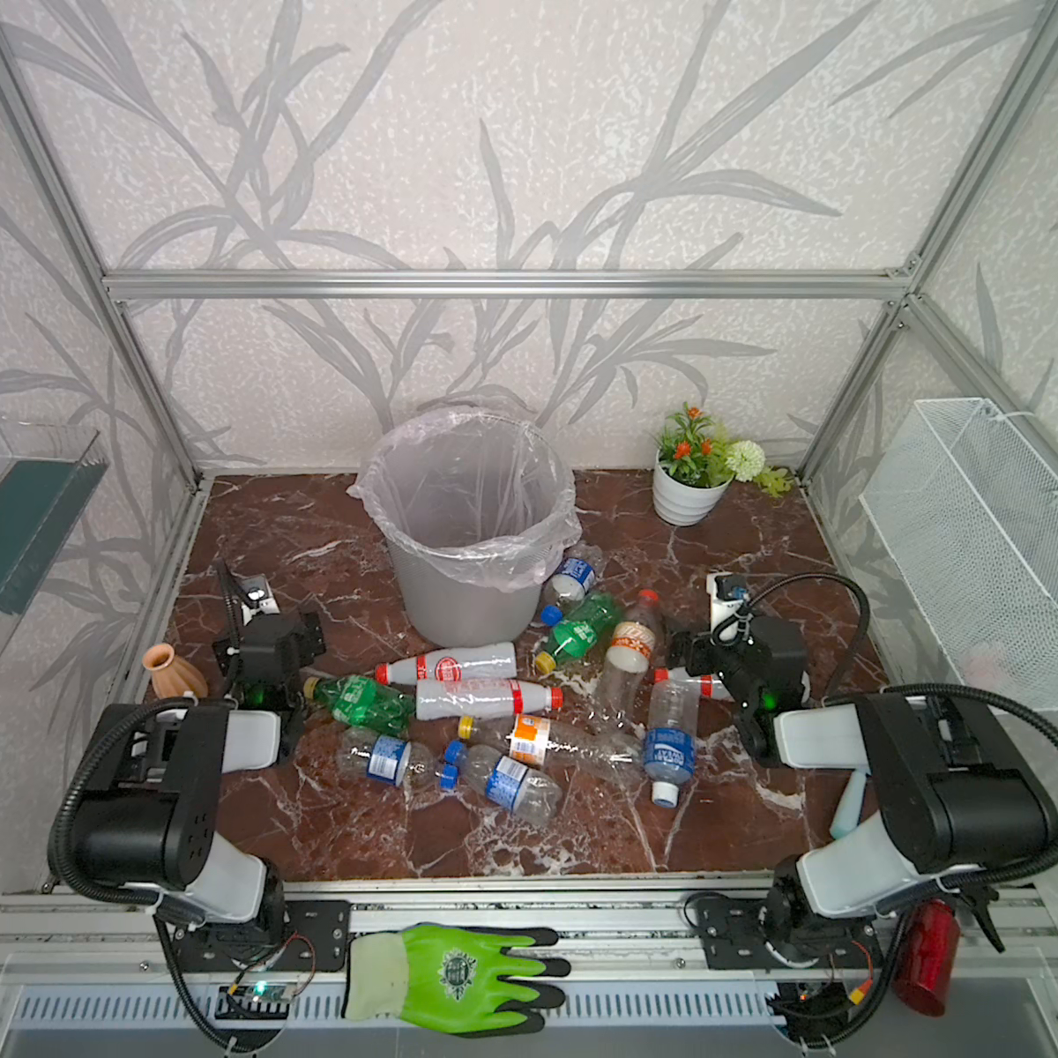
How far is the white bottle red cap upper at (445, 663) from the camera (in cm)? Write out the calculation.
True span ≈ 20.6 cm
Edge pixels: (374, 667), (516, 659)
Span in pixels = √((516 - 374)² + (667 - 659)²) = 142 px
Focal length ≈ 650 px
Distance = focal length · true span / span in pixels = 650 · 20.6 / 142 = 94.3 cm
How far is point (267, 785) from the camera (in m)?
0.867
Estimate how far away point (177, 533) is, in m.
1.206
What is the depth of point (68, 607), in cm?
91.5
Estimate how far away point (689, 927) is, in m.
0.755
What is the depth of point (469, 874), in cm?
79.7
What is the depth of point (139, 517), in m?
1.110
